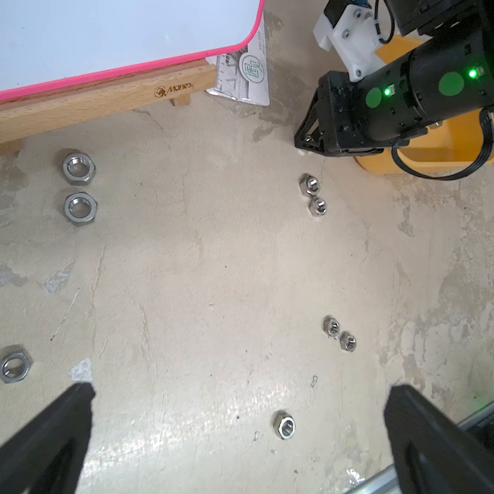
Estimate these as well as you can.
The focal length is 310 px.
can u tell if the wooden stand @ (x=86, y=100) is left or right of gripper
Left, as far as I can tell.
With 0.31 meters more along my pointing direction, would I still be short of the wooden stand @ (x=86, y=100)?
nope
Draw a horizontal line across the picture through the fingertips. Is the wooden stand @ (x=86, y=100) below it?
Nope.
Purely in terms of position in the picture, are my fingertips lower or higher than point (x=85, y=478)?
The fingertips are higher in the picture.
